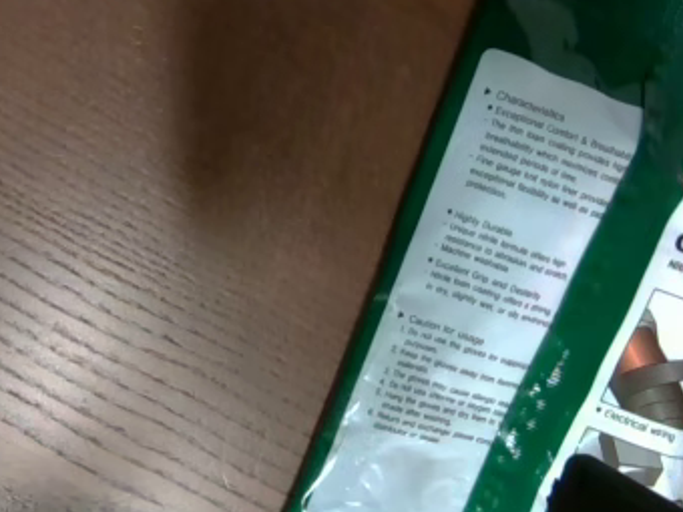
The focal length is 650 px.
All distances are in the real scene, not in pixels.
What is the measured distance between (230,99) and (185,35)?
0.02 meters

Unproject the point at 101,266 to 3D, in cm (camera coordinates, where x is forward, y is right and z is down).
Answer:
(19.0, -7.3, 0.3)

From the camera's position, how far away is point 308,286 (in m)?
0.20

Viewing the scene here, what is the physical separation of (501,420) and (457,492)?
27 mm

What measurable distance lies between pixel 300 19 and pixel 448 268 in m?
0.08

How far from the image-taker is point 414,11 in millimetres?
191

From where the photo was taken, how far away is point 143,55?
0.18 meters

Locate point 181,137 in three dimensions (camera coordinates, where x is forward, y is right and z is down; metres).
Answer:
(0.187, -0.047, -0.035)

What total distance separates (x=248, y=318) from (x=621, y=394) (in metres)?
0.12

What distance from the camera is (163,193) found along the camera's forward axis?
0.19 metres

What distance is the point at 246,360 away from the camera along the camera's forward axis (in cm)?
20.4

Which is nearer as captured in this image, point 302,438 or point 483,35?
point 483,35

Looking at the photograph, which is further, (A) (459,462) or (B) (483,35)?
(A) (459,462)

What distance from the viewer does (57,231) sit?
0.19m

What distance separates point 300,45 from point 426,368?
0.10 metres

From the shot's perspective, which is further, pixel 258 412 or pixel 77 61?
pixel 258 412

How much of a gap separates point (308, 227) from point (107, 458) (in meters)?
0.10

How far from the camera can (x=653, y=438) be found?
0.22 metres

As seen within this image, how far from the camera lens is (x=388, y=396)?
0.20 meters

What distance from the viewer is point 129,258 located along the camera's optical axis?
0.19 metres

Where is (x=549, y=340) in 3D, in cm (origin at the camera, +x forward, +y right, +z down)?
(20.6, 6.2, 2.6)
